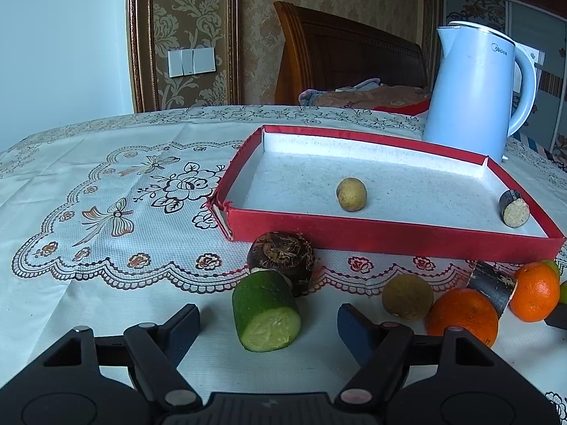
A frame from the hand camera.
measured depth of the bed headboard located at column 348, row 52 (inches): 50.1
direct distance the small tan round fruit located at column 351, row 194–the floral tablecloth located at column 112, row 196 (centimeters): 23.7
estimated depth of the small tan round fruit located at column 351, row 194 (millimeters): 243
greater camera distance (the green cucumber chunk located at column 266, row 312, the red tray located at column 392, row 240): red tray
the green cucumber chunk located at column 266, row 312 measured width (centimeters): 3.1
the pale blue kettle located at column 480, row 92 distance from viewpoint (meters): 0.324
